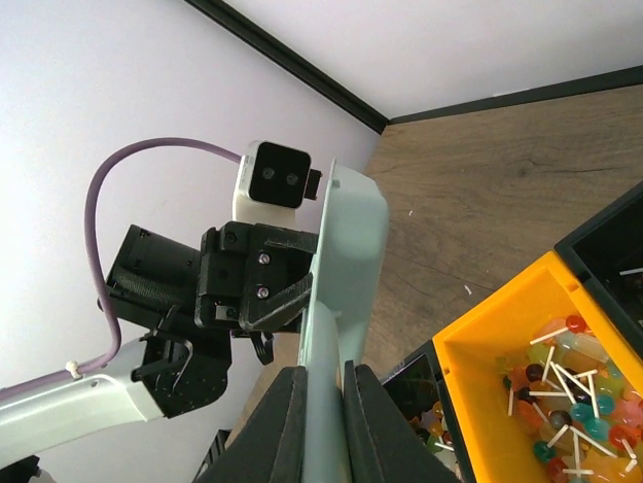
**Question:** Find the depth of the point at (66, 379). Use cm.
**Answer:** 34.7

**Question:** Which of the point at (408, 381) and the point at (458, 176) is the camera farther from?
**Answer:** point at (458, 176)

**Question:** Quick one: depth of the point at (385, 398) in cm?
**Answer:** 7.4

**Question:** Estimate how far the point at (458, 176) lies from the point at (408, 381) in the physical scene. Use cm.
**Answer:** 29.4

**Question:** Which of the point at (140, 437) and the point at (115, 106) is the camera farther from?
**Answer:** point at (140, 437)

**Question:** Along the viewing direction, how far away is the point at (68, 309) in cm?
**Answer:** 69.2

